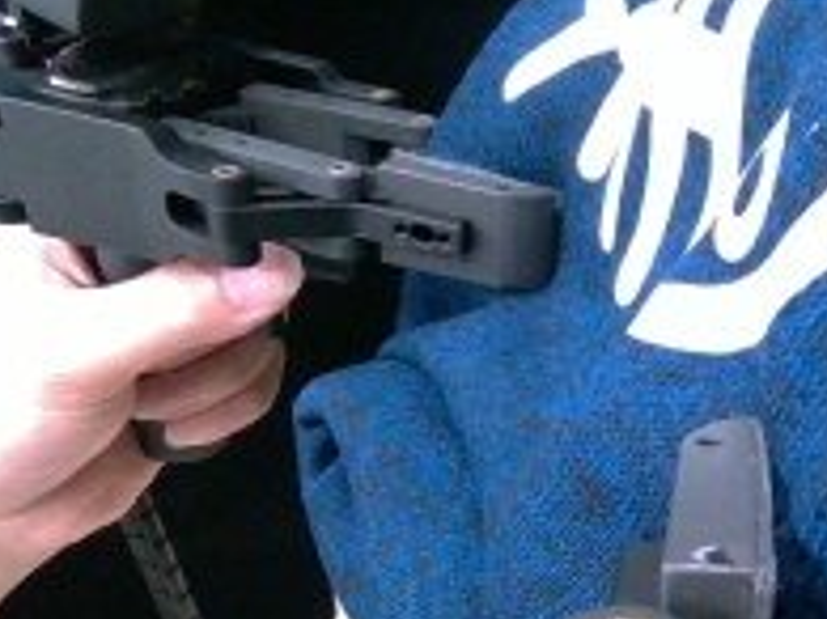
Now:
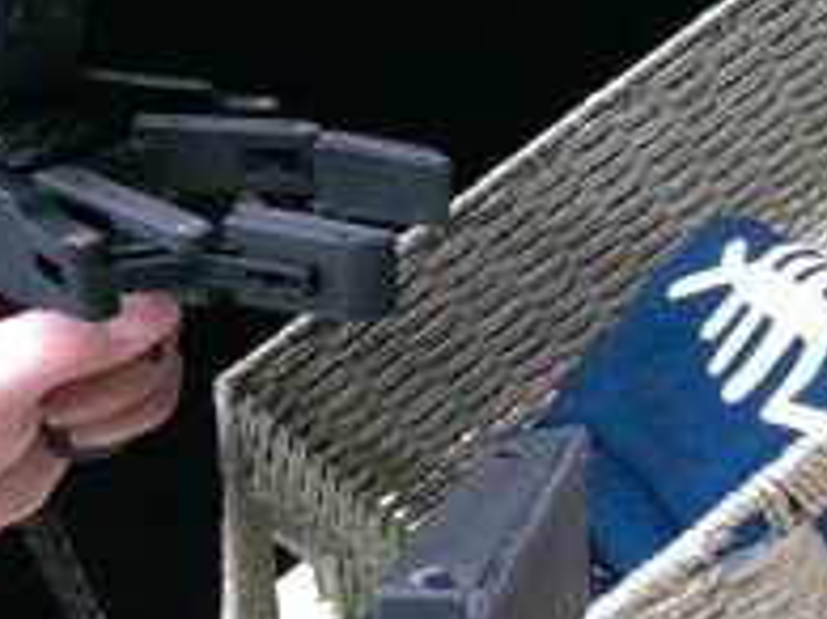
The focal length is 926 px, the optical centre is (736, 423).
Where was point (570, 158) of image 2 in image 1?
hidden
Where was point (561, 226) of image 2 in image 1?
hidden
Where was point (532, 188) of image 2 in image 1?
hidden
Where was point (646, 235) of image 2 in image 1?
hidden
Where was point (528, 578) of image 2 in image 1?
on the gripper
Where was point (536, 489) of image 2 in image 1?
on the gripper
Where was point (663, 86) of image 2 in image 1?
out of view
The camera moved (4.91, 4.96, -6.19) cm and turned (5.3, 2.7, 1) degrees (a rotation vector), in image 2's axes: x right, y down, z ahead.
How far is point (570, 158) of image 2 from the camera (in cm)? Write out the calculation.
Same point in image 1: hidden, so can't triangulate
Depth by eye: about 41.2 cm
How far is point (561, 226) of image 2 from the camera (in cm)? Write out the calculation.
Same point in image 1: hidden, so can't triangulate
Depth by eye: about 42.4 cm
